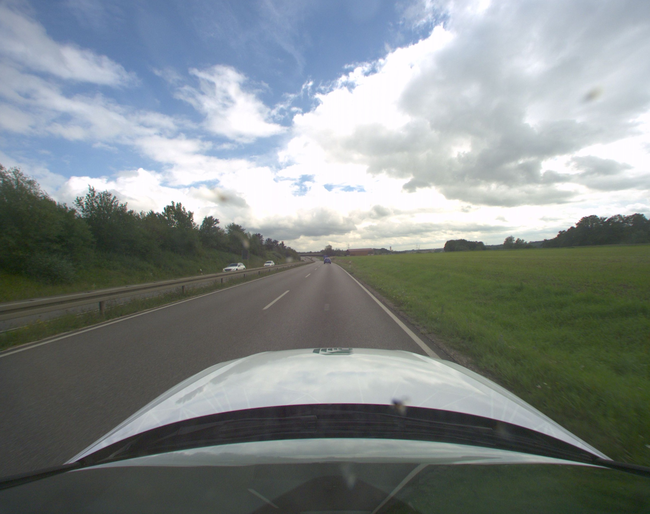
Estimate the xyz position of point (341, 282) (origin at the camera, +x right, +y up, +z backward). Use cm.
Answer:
(71, -159, -1429)

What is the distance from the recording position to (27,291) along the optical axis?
1581cm

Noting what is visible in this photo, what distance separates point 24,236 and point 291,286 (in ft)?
65.0

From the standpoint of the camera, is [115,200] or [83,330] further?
[115,200]

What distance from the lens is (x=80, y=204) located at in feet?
81.6

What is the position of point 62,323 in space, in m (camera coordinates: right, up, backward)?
(-6.74, -1.69, -6.12)

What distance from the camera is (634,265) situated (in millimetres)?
13901

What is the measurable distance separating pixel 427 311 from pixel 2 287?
24139 millimetres

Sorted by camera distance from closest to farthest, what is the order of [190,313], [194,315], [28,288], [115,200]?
[194,315] < [190,313] < [28,288] < [115,200]

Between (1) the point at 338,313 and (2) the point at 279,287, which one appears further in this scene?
(2) the point at 279,287

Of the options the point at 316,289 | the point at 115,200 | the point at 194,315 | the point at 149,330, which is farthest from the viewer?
the point at 115,200

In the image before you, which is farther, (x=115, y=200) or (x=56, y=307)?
(x=115, y=200)

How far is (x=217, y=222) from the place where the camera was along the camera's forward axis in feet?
182

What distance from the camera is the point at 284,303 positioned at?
8.14m

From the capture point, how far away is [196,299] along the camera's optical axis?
975 centimetres

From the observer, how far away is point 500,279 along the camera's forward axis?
1154 cm

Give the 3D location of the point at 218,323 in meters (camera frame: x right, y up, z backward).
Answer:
(-2.70, -1.62, -5.89)

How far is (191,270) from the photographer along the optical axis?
35056 millimetres

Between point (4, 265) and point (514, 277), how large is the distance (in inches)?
1246

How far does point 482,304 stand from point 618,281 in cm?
504

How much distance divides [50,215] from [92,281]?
19.0 feet

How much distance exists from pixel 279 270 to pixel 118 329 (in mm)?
24211

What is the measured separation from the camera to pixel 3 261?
54.3 ft
